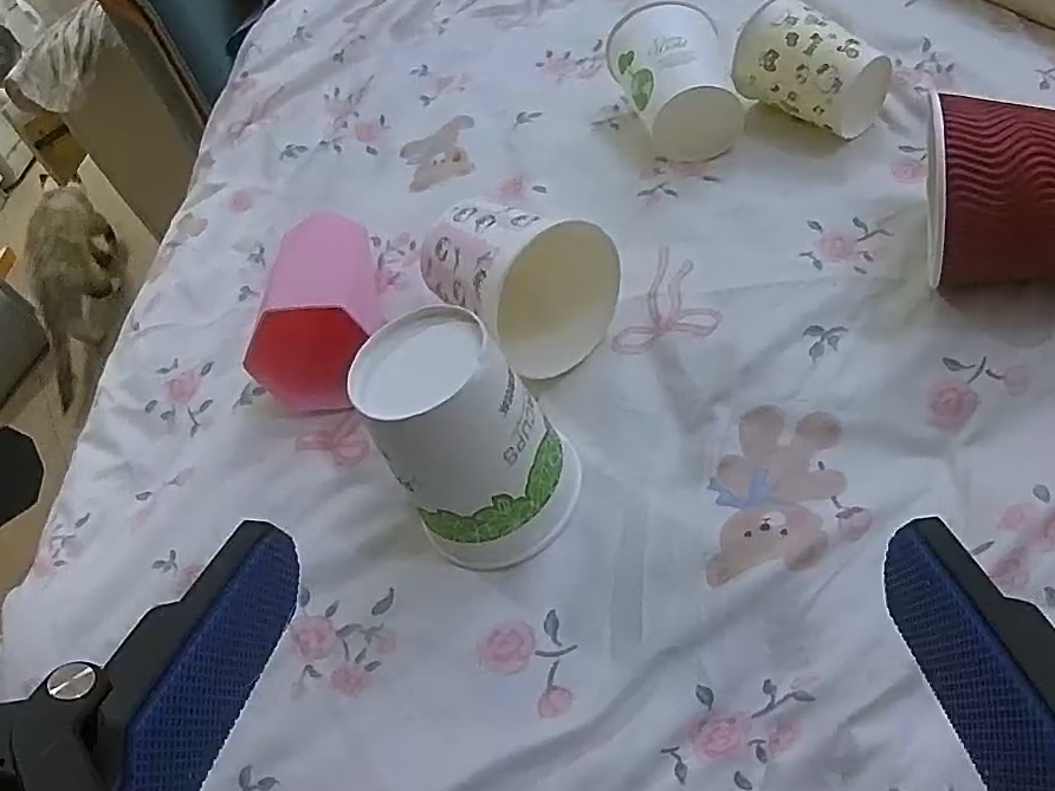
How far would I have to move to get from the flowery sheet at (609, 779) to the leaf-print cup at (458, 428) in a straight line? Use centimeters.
12.4 cm

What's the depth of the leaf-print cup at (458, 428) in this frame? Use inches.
9.1 in

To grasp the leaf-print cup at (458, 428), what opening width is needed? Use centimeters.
5.6 cm

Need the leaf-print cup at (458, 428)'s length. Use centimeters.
10.2 cm

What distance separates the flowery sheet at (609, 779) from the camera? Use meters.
0.195 m

